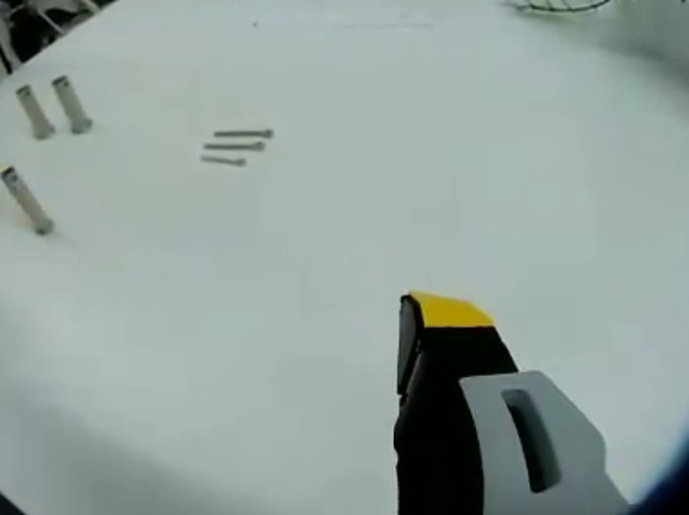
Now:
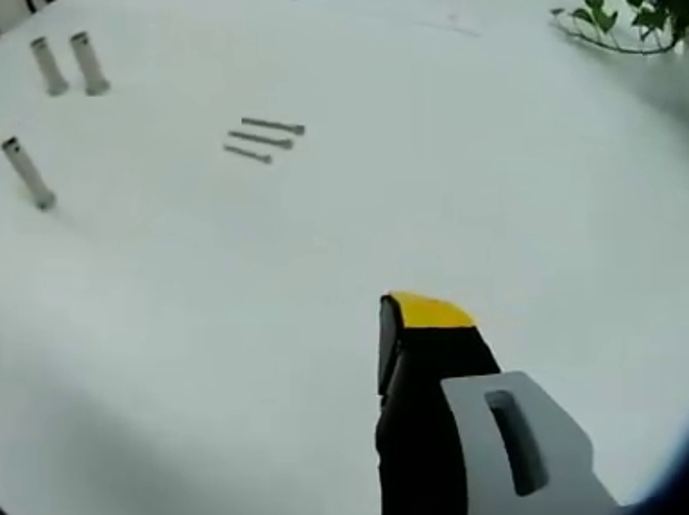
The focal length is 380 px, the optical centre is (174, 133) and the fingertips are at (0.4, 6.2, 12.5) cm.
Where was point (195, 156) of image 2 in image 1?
[175, 173]
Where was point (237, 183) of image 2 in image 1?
[215, 192]
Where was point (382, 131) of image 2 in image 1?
[345, 125]
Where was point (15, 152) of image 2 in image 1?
[13, 181]
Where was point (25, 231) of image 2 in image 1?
[26, 255]
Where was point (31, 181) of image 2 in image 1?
[29, 209]
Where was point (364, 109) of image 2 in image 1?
[327, 109]
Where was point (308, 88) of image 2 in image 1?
[274, 99]
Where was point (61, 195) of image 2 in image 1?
[58, 221]
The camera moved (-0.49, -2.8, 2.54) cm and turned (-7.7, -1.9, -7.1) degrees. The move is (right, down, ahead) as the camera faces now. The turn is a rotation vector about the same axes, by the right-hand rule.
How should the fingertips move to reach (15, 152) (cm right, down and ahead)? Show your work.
Match in image 1: (13, 181)
Lens distortion: small
Corrected for the turn = (13, 181) rotated by (7.7, 1.9, 7.1) degrees = (27, 110)
Parallax in y = 110 − 152 = -42 px
Pixels from centre = 110 − 133 = -23 px
Depth = (focal length × move down − pixels from centre × move ahead) ÷ parallax = (380 × (-2.8) − (-23) × 2.54) ÷ (-42) = (-1064 − (-58.42)) ÷ (-42) = -1005.58 ÷ (-42) = 23.9 cm
Right of the camera ≈ -10.6 cm
Down from the camera ≈ 1.3 cm
Offset = (right, down, depth) − fingertips = (-10.6, 1.3, 23.9) − (0.4, 6.2, 12.5) = (-11.0, -4.9, 11.4) cm
Would the fingertips close on that exact spot? no
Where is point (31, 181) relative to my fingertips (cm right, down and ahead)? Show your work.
Match in image 1: (29, 209)
Lens distortion: small
Corrected for the turn = (29, 209) rotated by (7.7, 1.9, 7.1) degrees = (40, 139)
Parallax in y = 139 − 181 = -42 px
Pixels from centre = 139 − 133 = 6 px
Depth = (focal length × move down − pixels from centre × move ahead) ÷ parallax = (380 × (-2.8) − 6 × 2.54) ÷ (-42) = (-1064 − 15.24) ÷ (-42) = -1079.24 ÷ (-42) = 25.7 cm
Right of the camera ≈ -10.2 cm
Down from the camera ≈ 3.4 cm
Offset = (right, down, depth) − fingertips = (-10.2, 3.4, 25.7) − (0.4, 6.2, 12.5) = (-10.6, -2.8, 13.2) cm
Would the fingertips close on that exact spot? no
